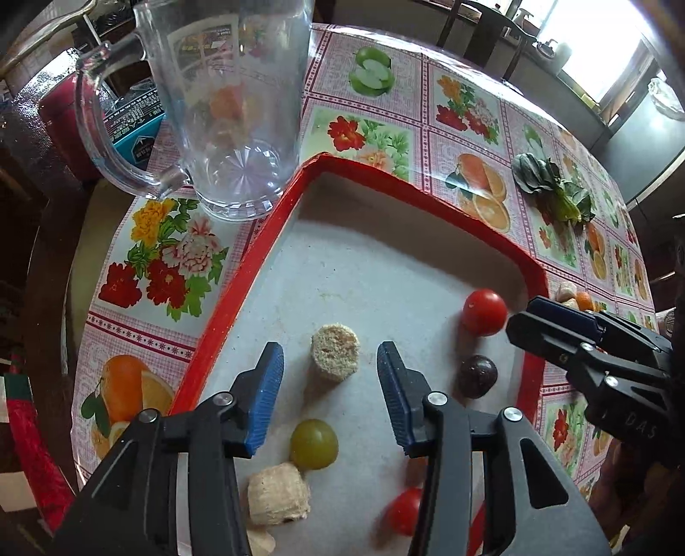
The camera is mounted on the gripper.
range point column 165, row 274 to point column 302, row 415 (cm): 12.4
nearer of point column 293, row 210 and point column 302, row 415: point column 302, row 415
true distance point column 179, row 475 to point column 293, row 210 (cm): 18.4
point column 165, row 274 distance to camera (cm): 15.1
estimated depth of point column 314, row 167 (cm): 16.1
d(point column 314, row 167, point column 481, row 244) (cm): 13.5
